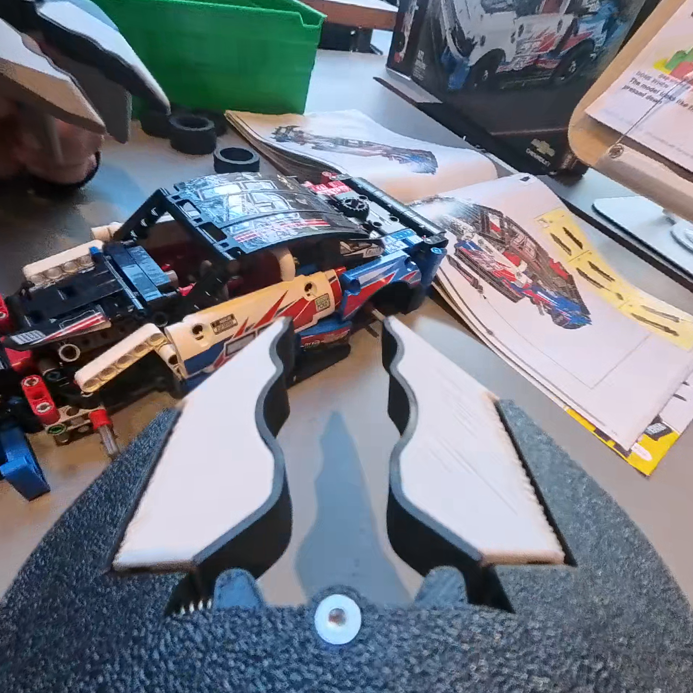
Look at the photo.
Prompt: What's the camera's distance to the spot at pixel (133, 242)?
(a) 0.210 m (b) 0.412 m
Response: a

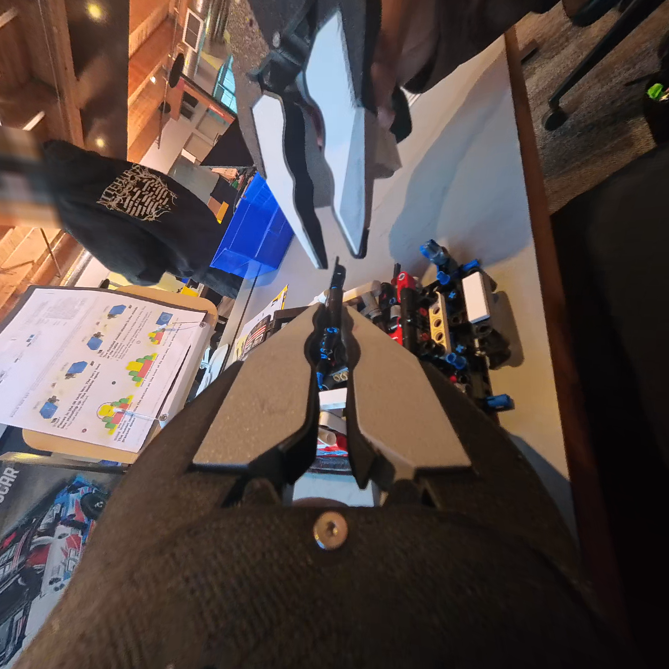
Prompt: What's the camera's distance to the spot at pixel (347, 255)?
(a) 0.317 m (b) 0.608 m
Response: a

